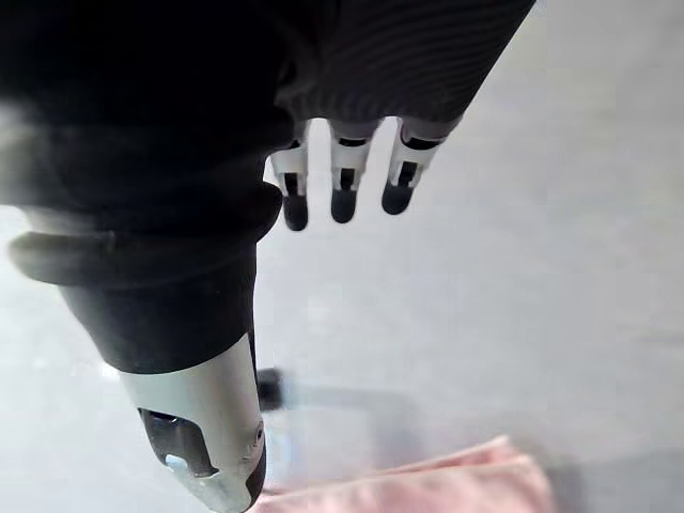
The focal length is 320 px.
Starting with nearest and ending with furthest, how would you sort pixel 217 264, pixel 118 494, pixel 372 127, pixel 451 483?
pixel 217 264
pixel 372 127
pixel 451 483
pixel 118 494

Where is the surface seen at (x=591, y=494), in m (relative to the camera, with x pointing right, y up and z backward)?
(0.343, -0.302, -0.422)

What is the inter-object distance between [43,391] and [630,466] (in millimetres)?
920

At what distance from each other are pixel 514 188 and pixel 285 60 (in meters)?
0.63

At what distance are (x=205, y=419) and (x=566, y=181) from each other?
2.240 ft

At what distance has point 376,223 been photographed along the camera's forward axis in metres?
0.59

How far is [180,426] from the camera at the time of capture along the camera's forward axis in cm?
7.9

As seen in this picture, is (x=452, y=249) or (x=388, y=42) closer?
(x=388, y=42)

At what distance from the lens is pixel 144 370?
0.07 m

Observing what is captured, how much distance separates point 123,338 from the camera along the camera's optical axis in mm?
63

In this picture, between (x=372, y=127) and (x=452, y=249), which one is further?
(x=452, y=249)

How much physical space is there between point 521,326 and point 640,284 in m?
0.20

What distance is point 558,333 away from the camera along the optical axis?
0.49 meters

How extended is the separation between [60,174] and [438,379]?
522 mm

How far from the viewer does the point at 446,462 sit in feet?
1.46

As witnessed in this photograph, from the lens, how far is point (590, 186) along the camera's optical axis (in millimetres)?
559

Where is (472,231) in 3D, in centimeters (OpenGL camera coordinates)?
(24.1, 6.2, -55.9)

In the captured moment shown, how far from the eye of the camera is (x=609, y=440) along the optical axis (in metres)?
0.44

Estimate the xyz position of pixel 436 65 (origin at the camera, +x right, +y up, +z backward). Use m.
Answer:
(0.024, 0.047, -0.076)

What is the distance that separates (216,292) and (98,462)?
0.65 m

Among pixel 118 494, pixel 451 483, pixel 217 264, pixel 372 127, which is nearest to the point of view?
pixel 217 264

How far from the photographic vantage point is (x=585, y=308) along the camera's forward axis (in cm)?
49.7
